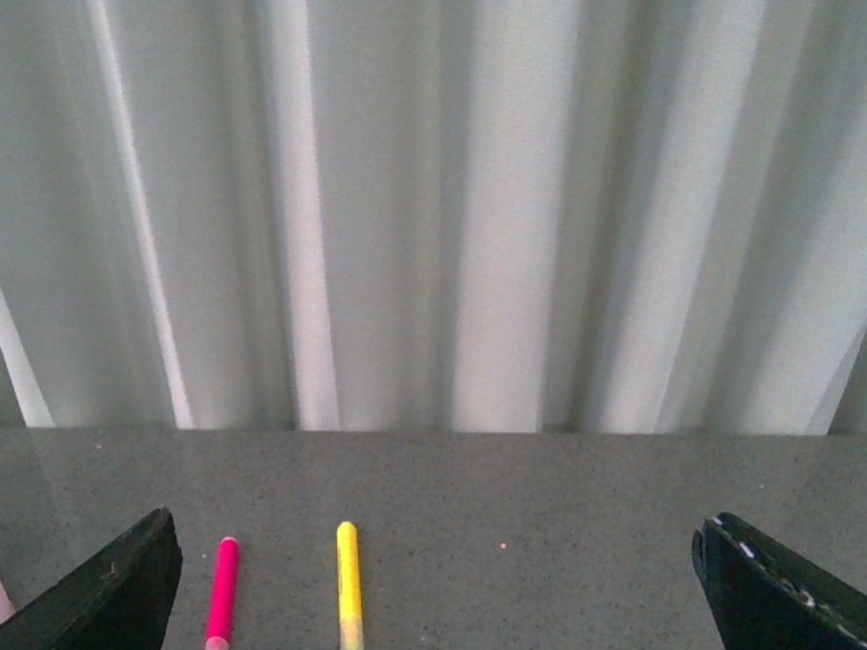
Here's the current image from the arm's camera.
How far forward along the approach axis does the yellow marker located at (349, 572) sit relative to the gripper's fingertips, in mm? Around 261 millimeters
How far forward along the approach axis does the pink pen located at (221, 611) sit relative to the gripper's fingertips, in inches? Around 8.8 inches
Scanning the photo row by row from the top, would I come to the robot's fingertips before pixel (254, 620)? Yes
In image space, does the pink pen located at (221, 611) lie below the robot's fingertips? Yes
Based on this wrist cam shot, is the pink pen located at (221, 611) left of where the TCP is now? Yes
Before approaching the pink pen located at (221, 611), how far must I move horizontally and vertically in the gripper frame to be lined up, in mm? 115 millimeters to the left, then 281 millimeters down
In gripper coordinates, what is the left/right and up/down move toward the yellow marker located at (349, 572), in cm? 2.9 centimeters to the left, then 28.2 centimeters down
